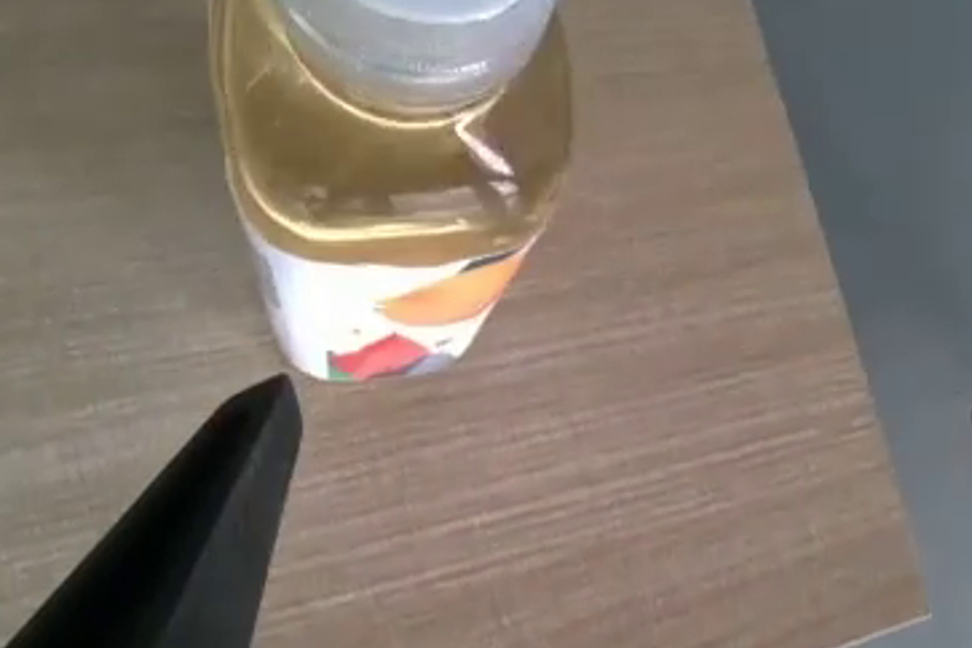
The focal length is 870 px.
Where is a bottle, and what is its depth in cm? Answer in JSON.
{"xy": [386, 62], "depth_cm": 12.0}
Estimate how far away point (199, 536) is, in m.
0.087
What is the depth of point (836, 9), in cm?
132.8
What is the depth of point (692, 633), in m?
0.285
